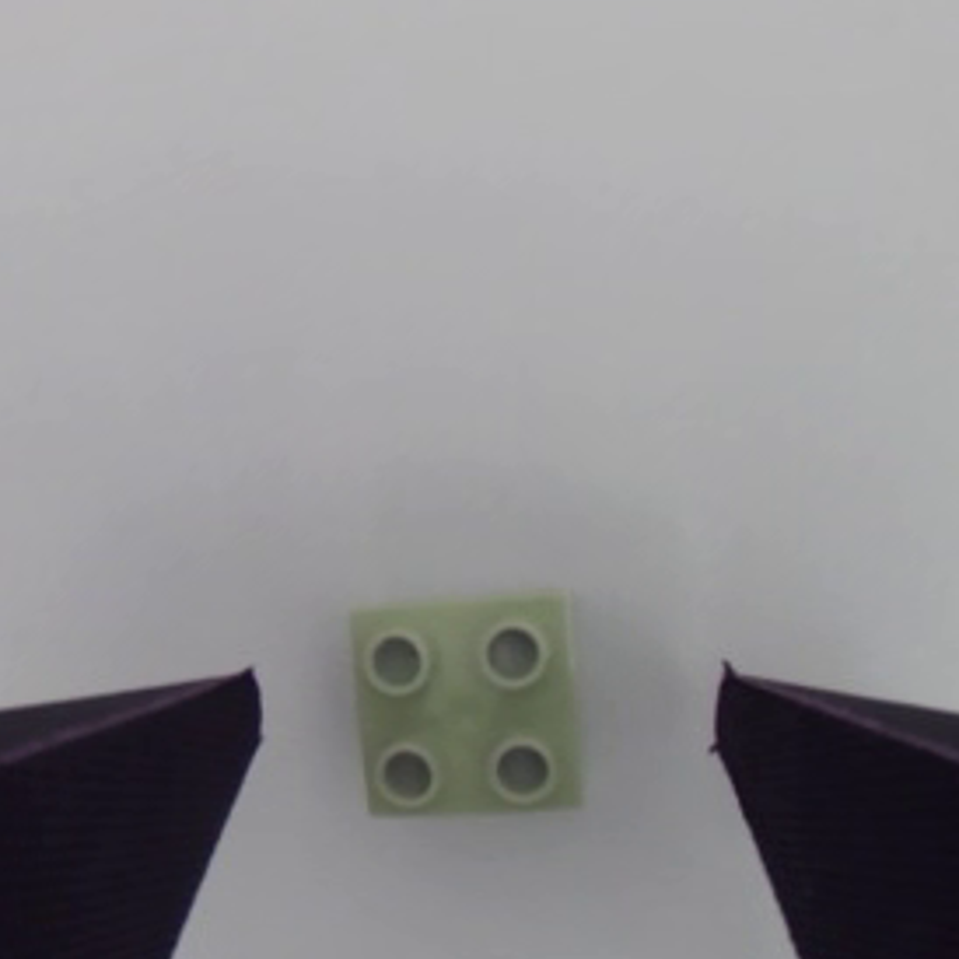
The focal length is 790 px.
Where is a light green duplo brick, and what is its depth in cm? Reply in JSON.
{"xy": [467, 715], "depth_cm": 10.4}
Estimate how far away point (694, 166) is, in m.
0.130
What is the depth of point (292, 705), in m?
0.130
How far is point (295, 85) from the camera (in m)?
0.145
